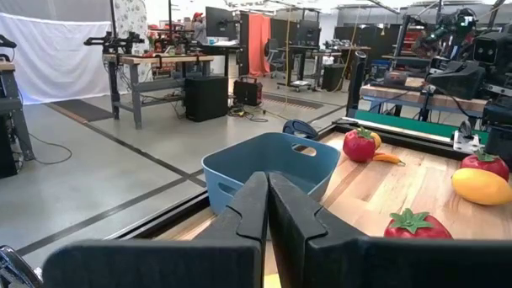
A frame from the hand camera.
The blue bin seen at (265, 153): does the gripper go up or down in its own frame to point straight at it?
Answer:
down
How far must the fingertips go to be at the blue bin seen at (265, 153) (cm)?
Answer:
40.0 cm
